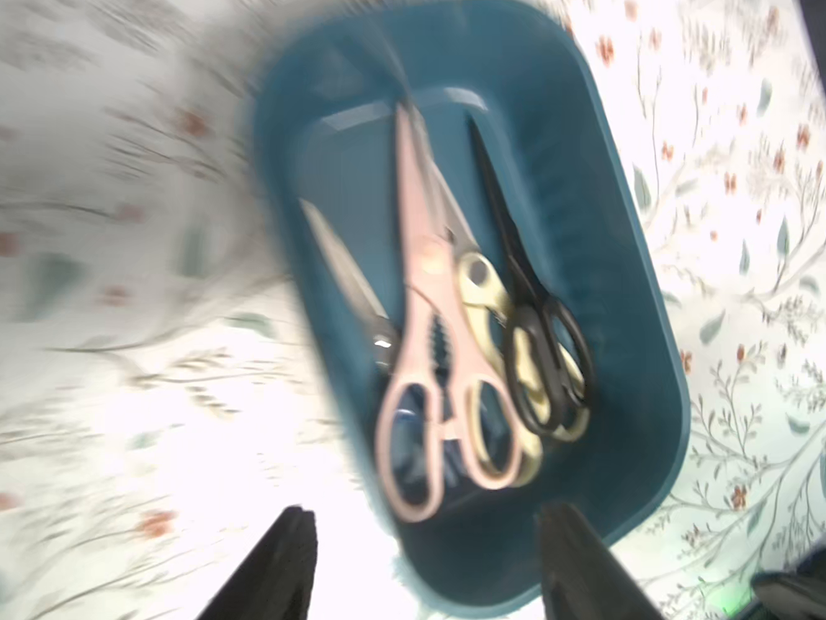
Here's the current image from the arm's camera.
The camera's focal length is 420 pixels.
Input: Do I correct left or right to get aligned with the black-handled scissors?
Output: Right.
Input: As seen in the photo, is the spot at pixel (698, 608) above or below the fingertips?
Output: Below.
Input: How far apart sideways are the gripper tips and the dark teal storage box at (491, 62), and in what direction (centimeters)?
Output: Right by 3.8 cm.
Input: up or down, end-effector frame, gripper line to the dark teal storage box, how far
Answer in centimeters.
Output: Up by 8.8 cm.
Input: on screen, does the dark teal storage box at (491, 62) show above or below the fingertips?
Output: Above.
